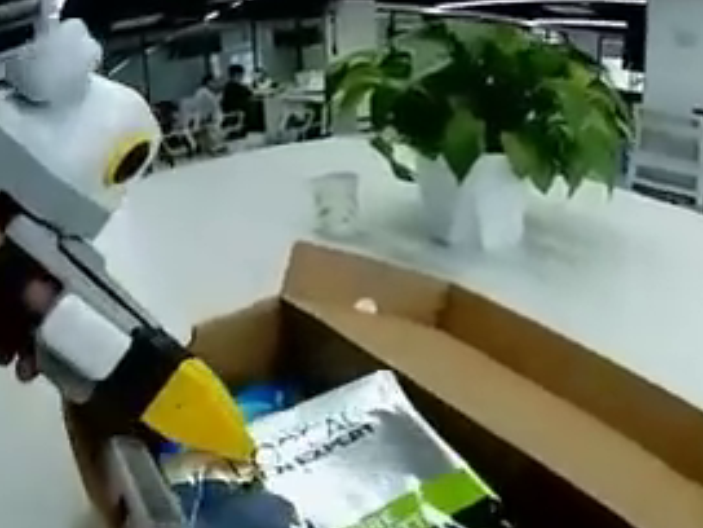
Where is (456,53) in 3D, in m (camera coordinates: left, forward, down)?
(-0.105, 0.555, -0.233)

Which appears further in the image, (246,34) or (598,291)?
(246,34)

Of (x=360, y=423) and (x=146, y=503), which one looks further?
(x=146, y=503)

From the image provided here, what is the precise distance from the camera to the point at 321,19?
664.3 cm

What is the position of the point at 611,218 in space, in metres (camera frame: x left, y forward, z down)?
(-0.435, 0.858, -0.094)

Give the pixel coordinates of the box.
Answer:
(688,480)

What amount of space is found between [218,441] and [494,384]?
0.19 meters

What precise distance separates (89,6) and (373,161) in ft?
18.96

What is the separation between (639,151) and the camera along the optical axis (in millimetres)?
2909

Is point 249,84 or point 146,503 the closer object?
point 146,503

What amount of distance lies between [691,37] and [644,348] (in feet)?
17.54

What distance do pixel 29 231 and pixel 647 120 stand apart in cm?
338.4

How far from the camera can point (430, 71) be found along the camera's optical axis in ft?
1.76

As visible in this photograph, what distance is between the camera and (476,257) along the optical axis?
26.54 inches

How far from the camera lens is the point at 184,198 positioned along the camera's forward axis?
1.16 meters

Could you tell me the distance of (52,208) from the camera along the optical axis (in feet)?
0.64

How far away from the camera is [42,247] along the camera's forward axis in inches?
7.20

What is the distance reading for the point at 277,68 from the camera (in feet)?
21.83
